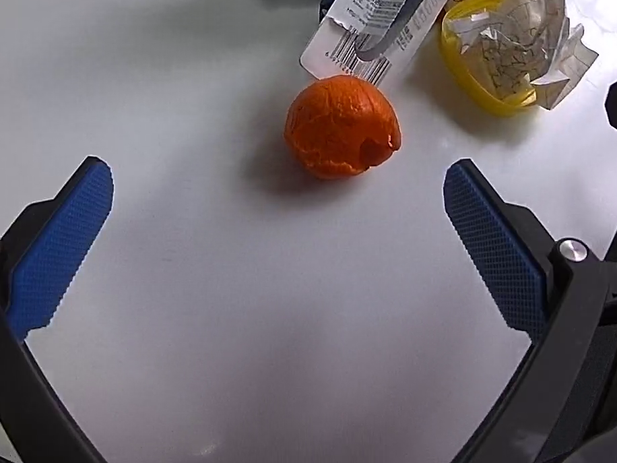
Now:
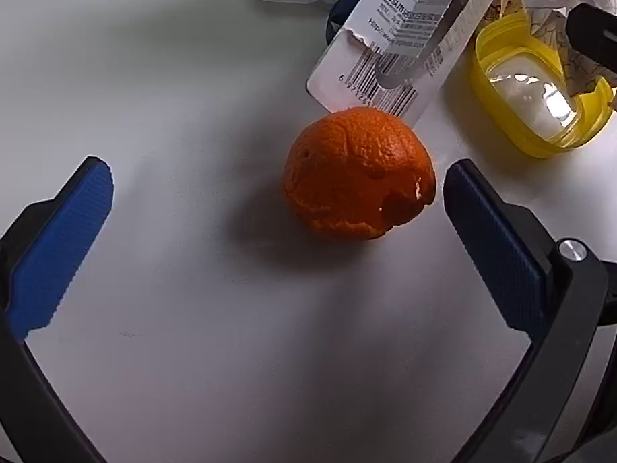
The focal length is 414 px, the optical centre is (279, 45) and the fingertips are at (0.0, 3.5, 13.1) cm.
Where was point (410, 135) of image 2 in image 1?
[378, 95]
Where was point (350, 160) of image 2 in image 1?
[331, 113]
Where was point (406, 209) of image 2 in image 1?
[378, 153]
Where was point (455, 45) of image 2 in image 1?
[422, 24]
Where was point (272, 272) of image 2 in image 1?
[277, 205]
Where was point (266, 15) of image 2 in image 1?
[268, 6]
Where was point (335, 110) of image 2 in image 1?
[321, 77]
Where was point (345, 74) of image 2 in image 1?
[330, 51]
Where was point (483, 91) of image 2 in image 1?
[451, 61]
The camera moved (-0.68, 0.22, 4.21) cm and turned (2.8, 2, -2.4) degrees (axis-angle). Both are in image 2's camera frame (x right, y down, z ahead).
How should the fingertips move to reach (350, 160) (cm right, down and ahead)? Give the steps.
Match in image 1: (331, 113)
Lens distortion: small
Without the rotation = (331, 113) rotated by (-2.8, -2, 2.4) degrees = (313, 136)
Parallax in x = 313 - 350 = -37 px
Pixels from centre = 313 - 279 = 34 px
Depth = (focal length · move right - pixels from centre · move ahead) / parallax = (414 · (-0.68) - 34 · 4.21) / (-37) = (-281.52 - 143.14) / (-37) = -424.66 / (-37) = 11.5 cm
Right of the camera = (x - centre x) · depth / focal length = (350 - 279) · 11.5 / 414 = 2.0 cm
Down from the camera = (y - centre y) · depth / focal length = (160 - 45) · 11.5 / 414 = 3.2 cm
Offset = (right, down, depth) - fingertips = (2.0, 3.2, 11.5) - (0.0, 3.5, 13.1) = (2.0, -0.3, -1.6) cm
Between the fingers? maybe
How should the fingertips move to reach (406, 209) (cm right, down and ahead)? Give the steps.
Match in image 1: (378, 153)
Lens distortion: too large to triangulate
Depth ≈ 11.2 cm
Right of the camera ≈ 3.8 cm
Down from the camera ≈ 4.9 cm
Offset = (right, down, depth) - fingertips = (3.8, 4.9, 11.2) - (0.0, 3.5, 13.1) = (3.8, 1.4, -1.9) cm
Between the fingers? maybe
